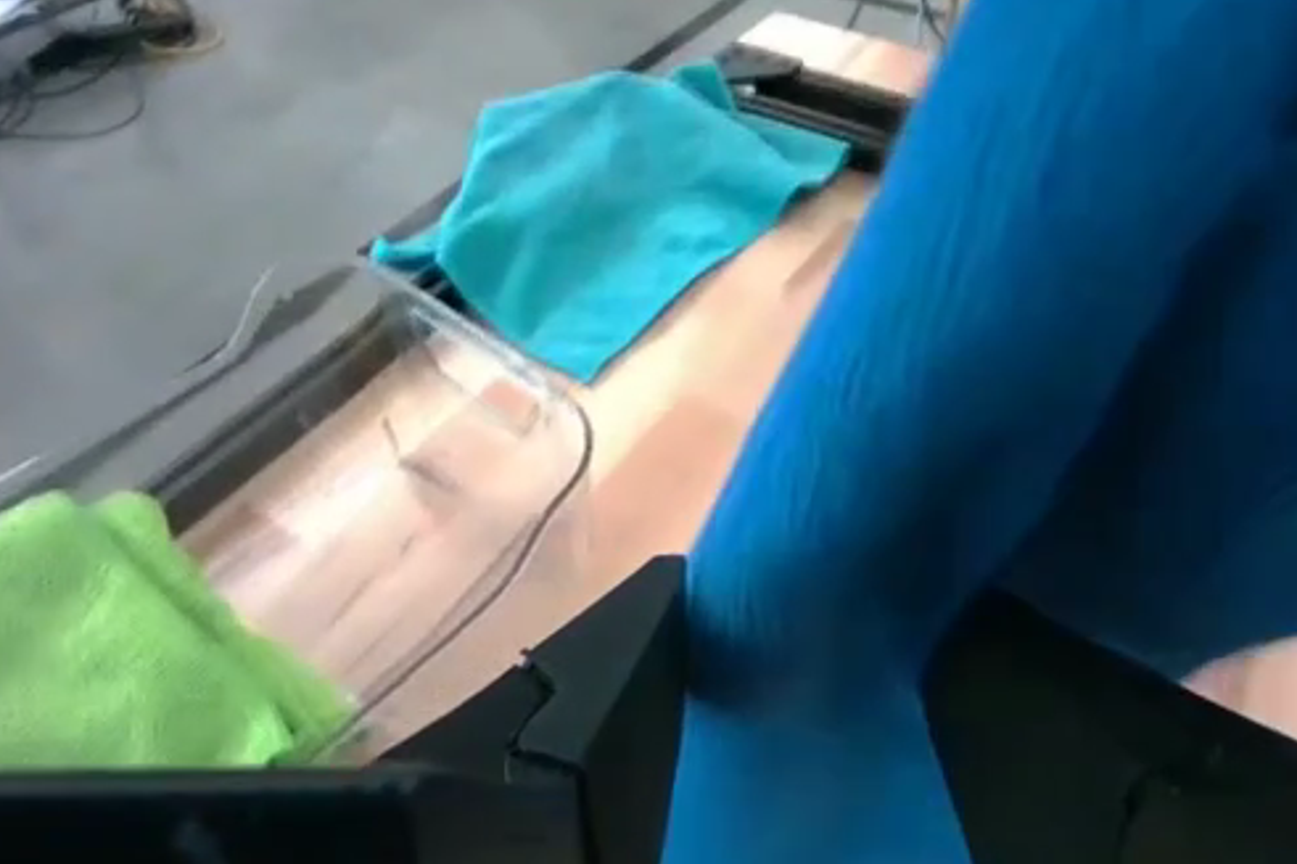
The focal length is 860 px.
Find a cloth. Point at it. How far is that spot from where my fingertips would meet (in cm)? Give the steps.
Where the fingertips would meet: pixel (802, 593), depth ≈ 11.0 cm
Cloth: pixel (630, 180), depth ≈ 51.2 cm
Ahead = object depth − fingertip depth = 51.2 − 11.0 = 40.2 cm
Right of the fingertips ≈ -6.6 cm
Down from the fingertips ≈ -17.6 cm
Straight-line distance = √(ahead² + right² + down²) = √(40.2² + (-6.6)² + (-17.6)²) = 44.4 cm
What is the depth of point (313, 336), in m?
0.437
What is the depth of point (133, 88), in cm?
240.3
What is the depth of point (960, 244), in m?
0.069
